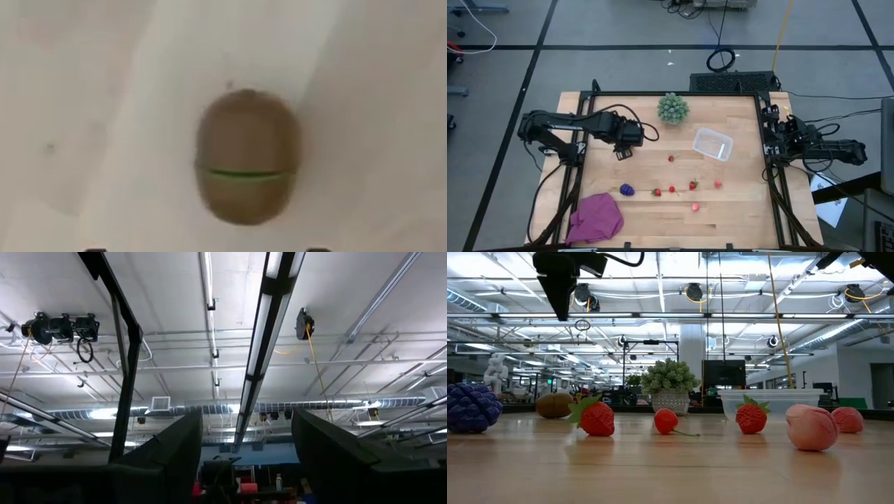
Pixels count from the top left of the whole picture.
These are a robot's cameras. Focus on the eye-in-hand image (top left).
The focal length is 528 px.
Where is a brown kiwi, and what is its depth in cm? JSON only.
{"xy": [251, 156], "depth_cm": 24.0}
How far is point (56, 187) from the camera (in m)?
0.33
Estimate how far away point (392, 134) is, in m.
0.26
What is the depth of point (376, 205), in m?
0.27
